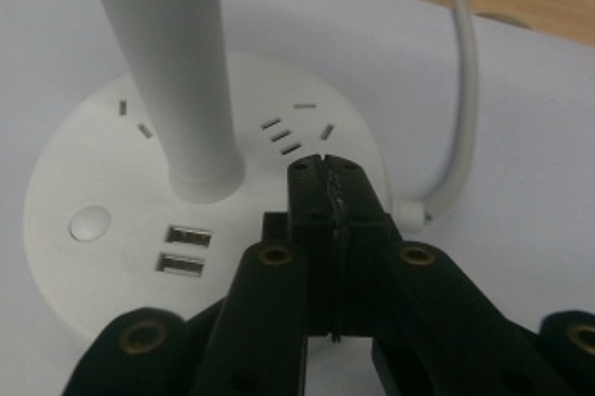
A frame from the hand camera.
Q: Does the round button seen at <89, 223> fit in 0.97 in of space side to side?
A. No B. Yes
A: B
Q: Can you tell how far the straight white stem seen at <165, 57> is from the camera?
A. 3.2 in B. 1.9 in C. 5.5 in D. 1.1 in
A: A
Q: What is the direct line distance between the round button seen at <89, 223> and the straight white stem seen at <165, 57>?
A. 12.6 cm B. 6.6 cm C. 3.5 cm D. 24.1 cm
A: B
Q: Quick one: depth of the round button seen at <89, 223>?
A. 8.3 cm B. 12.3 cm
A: B
